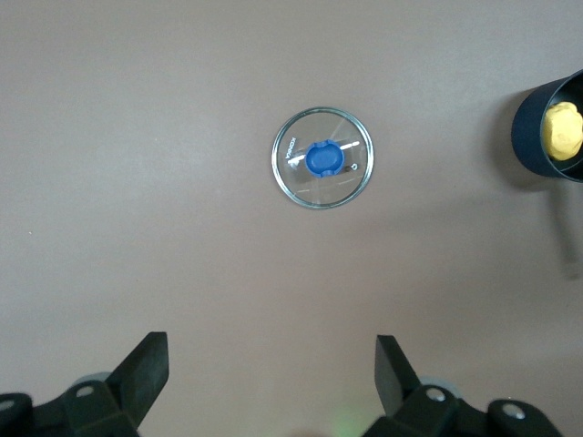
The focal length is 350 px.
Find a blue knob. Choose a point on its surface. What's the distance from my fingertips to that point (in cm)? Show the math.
Where the fingertips would meet: at (272, 355), depth ≈ 16.4 cm
Blue knob: at (324, 155), depth ≈ 55.4 cm
Ahead = object depth - fingertip depth = 55.4 - 16.4 = 39.0 cm
Right of the fingertips ≈ 5.8 cm
Down from the fingertips ≈ -16.8 cm
Straight-line distance = √(ahead² + right² + down²) = √(39.0² + 5.8² + (-16.8)²) = 42.9 cm
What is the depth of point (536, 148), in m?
0.541
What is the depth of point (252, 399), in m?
0.685
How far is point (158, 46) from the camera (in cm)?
57.6
